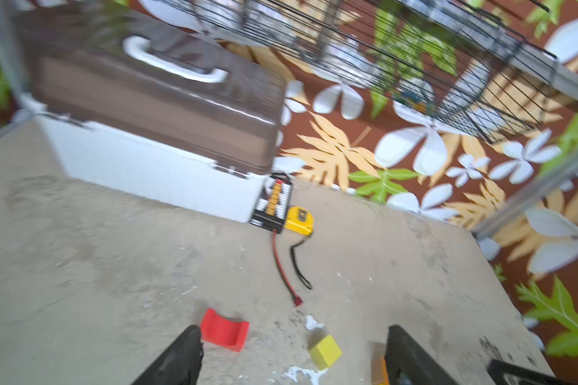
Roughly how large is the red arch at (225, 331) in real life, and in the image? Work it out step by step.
Real size: about 6.2 cm
Endpoints: (201, 322), (246, 339)
Size in pixels = sqrt((246 - 201)^2 + (339 - 322)^2) = 48 px
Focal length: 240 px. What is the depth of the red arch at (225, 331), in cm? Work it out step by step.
Depth = focal length * real size / size in pixels = 240 * 6.2 / 48 = 31.0 cm
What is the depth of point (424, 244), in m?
0.62
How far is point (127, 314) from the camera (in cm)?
31.2
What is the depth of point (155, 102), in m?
0.30
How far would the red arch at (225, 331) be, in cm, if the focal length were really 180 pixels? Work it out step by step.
Depth = focal length * real size / size in pixels = 180 * 6.2 / 48 = 23.2 cm
